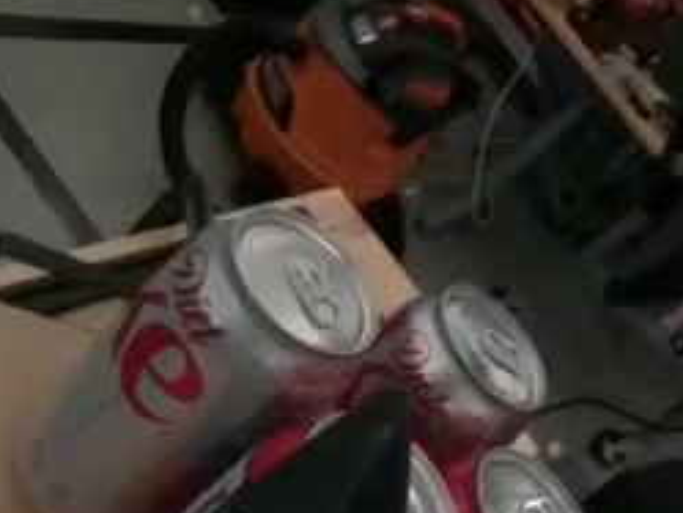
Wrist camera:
Given the surface at (154,283) and the surface at (593,4), return the one farther from the camera. The surface at (593,4), I'd say.
Given the surface at (412,325) and the surface at (37,234), return the one farther from the camera. The surface at (37,234), I'd say.
Given the surface at (385,475) and the surface at (544,185), return the one farther from the camera. The surface at (544,185), I'd say.
Let me know the depth of the surface at (541,311). Roughly 2.99 m from the viewpoint.
